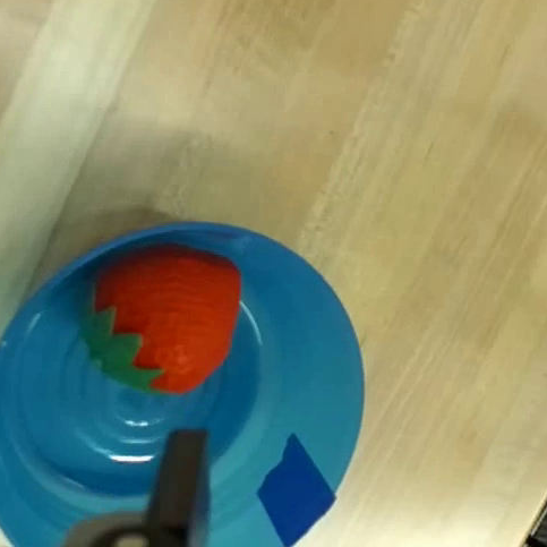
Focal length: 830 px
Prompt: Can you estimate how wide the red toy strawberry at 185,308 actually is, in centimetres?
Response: 4.2 centimetres

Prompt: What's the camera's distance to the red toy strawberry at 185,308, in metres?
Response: 0.243 metres

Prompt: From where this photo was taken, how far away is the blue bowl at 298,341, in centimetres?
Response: 28.7 centimetres

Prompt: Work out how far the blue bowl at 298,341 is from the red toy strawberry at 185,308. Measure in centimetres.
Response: 5.6 centimetres

